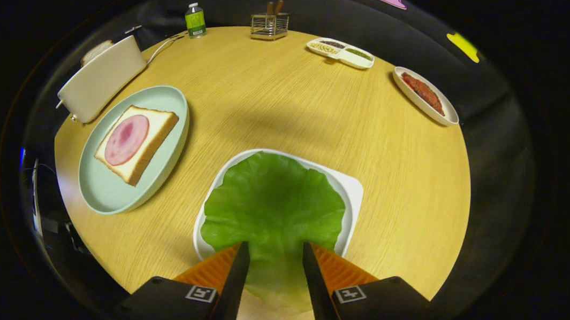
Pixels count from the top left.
<question>From the white rounded-square tray at [352, 186], how far is the round wooden table at [308, 113]?
(a) 21 centimeters (b) 12 centimeters</question>
<answer>b</answer>
<question>From point [267, 276], how far is the broad green lettuce leaf at [275, 204]?
(a) 6 centimeters (b) 11 centimeters (c) 8 centimeters</question>
<answer>c</answer>
<question>From point [270, 298], how far is point [275, 132]?
(a) 32 centimeters (b) 21 centimeters</question>
<answer>b</answer>
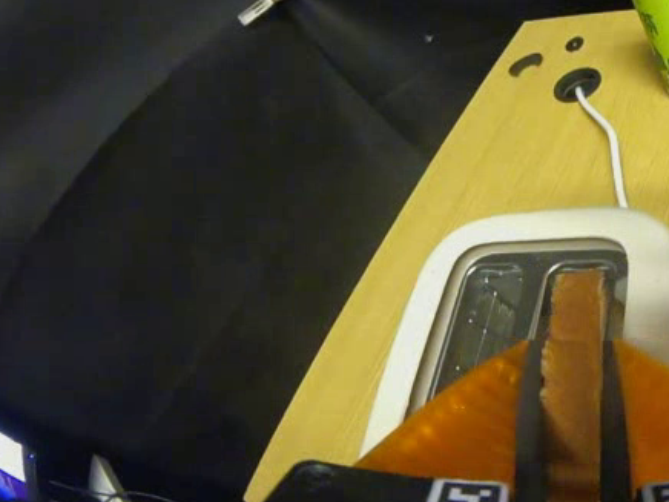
<question>From the white toaster at [657, 270], how far is point [510, 249]?
(a) 13 centimeters (b) 28 centimeters (c) 6 centimeters (d) 3 centimeters</question>
<answer>c</answer>
<question>From point [476, 323], how far is point [183, 3]?
(a) 74 centimeters (b) 22 centimeters (c) 40 centimeters (d) 136 centimeters</question>
<answer>a</answer>
<question>From point [629, 220], how far is point [651, 137]?
(a) 52 centimeters (b) 27 centimeters</question>
<answer>b</answer>
